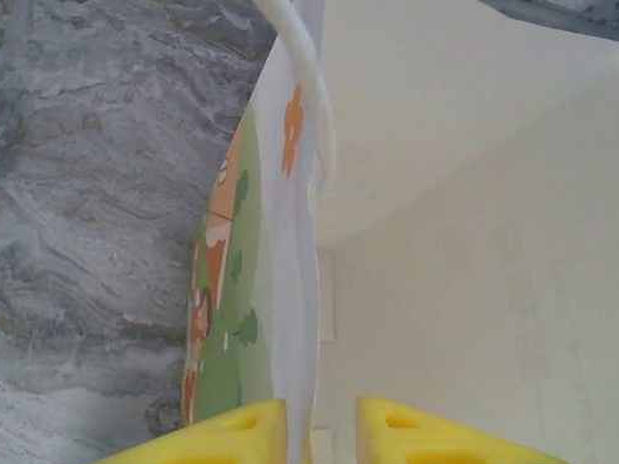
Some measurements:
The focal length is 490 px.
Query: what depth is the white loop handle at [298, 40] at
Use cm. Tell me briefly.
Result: Roughly 9.2cm from the viewpoint.
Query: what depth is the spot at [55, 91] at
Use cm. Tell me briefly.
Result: Roughly 35.8cm from the viewpoint.
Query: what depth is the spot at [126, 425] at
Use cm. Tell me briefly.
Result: Roughly 31.0cm from the viewpoint.
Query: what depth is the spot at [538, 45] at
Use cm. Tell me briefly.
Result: Roughly 14.8cm from the viewpoint.
